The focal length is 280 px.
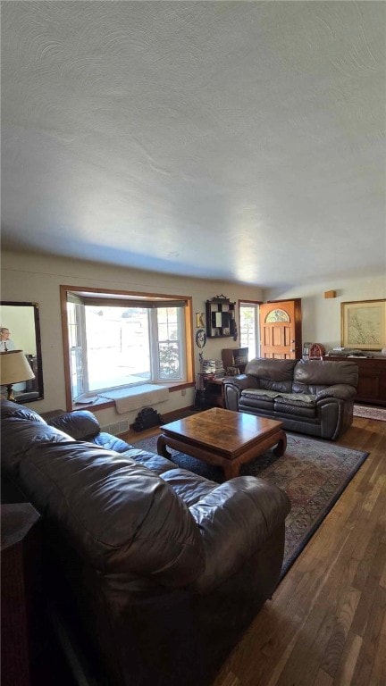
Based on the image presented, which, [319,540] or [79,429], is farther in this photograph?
[79,429]

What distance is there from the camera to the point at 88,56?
2.73 ft

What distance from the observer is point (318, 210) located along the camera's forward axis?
213 cm

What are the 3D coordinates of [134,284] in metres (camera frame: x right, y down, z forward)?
(-0.83, -0.83, 3.94)

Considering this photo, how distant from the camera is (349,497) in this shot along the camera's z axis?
2197 mm

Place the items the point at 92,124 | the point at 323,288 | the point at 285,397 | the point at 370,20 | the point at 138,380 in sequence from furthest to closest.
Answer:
the point at 323,288, the point at 138,380, the point at 285,397, the point at 92,124, the point at 370,20

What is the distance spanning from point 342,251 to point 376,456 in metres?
2.33

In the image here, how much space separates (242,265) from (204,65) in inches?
123

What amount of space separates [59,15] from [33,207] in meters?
1.36

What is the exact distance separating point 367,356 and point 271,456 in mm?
3009

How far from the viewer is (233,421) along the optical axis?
9.76 feet

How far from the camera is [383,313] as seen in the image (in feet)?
16.0

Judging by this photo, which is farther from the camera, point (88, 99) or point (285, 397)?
point (285, 397)

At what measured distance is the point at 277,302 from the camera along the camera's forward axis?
5.99 meters

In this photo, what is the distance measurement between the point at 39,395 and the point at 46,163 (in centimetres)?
236

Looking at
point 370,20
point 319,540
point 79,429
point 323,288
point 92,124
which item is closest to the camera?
point 370,20

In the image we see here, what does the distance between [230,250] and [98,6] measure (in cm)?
250

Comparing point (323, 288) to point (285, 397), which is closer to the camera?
point (285, 397)

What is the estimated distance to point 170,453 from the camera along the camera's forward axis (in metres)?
3.09

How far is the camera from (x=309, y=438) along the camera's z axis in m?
3.35

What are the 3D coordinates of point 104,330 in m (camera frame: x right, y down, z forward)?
(-1.34, -0.20, 4.20)

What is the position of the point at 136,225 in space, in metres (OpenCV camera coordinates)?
(-0.46, -0.95, 2.25)

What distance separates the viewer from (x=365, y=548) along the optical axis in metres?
1.71
